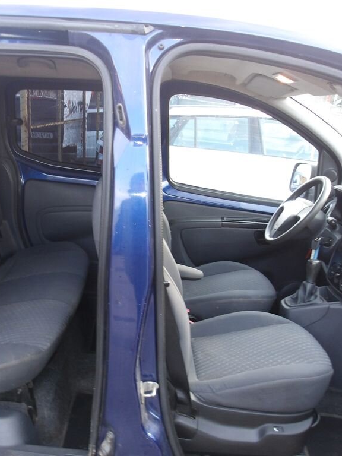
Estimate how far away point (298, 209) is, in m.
2.076
